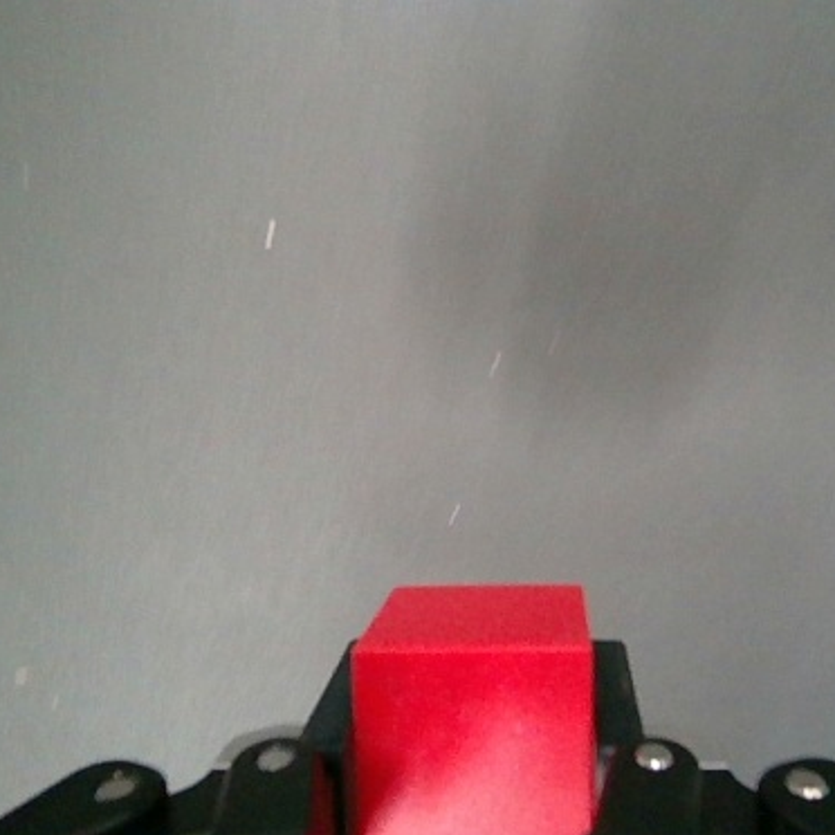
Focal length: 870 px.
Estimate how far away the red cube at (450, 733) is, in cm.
12.7
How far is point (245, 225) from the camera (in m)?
0.231
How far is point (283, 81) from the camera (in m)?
0.226
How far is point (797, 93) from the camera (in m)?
0.236
